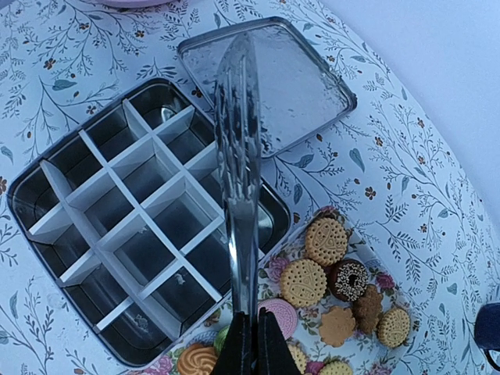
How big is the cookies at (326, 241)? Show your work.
Real size ≈ 5.0 cm
Edges: (326, 216), (326, 266)
Size in the image = 266 - 216 = 50 px
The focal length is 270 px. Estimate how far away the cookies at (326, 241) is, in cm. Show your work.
Depth = focal length · real size / size in the image = 270 · 5.0 / 50 = 27.0 cm
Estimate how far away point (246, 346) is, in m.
0.070
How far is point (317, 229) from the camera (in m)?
0.256
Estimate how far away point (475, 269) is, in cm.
32.7
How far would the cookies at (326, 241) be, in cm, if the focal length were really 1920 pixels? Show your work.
Depth = focal length · real size / size in the image = 1920 · 5.0 / 50 = 192.0 cm
